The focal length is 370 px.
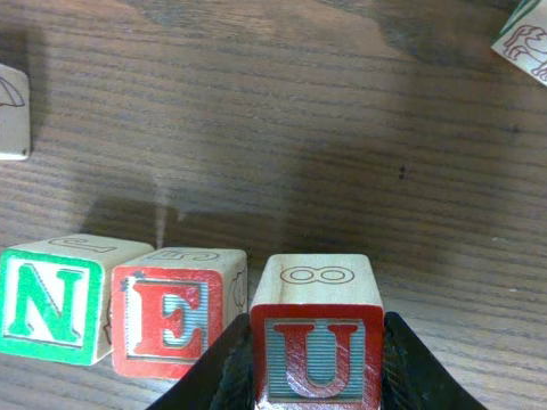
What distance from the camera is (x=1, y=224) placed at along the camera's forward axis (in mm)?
140

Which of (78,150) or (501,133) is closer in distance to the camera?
(501,133)

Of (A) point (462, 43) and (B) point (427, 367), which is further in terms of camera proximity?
(A) point (462, 43)

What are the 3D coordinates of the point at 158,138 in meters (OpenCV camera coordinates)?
(-0.038, -0.023, 0.129)

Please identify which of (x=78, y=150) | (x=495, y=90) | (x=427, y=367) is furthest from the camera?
(x=78, y=150)

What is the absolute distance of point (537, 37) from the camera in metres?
0.091

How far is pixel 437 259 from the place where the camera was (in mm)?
117

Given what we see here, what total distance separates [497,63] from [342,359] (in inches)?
4.01

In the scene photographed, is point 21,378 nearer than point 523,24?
No

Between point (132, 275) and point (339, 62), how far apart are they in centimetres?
8.9

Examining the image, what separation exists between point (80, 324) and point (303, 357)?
0.062 meters

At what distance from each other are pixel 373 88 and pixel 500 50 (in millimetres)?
40

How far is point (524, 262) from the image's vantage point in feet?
0.369

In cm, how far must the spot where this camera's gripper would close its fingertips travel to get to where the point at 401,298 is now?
4.2

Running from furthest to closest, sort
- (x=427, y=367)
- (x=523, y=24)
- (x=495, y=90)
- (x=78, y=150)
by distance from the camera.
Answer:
(x=78, y=150) > (x=495, y=90) > (x=523, y=24) > (x=427, y=367)

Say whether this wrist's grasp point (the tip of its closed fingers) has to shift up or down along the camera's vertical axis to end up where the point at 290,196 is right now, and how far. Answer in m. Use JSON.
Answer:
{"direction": "up", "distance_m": 0.037}

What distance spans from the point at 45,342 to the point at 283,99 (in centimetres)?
9.8

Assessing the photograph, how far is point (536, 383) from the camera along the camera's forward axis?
0.114 meters

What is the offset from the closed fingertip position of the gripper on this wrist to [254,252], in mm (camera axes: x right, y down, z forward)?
(-15, -18, 31)

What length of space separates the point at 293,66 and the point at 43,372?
139mm

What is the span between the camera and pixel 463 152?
0.114 metres

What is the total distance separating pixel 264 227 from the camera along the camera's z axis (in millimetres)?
125

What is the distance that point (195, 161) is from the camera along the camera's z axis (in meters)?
0.128

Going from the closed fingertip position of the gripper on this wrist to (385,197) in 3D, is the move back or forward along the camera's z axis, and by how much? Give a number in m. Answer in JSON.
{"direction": "forward", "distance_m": 0.024}

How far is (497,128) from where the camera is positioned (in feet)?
0.367

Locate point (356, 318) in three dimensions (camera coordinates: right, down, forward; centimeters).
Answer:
(1.9, 2.5, 8.1)

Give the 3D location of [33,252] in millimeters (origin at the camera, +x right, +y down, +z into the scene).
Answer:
(-64, 13, 105)
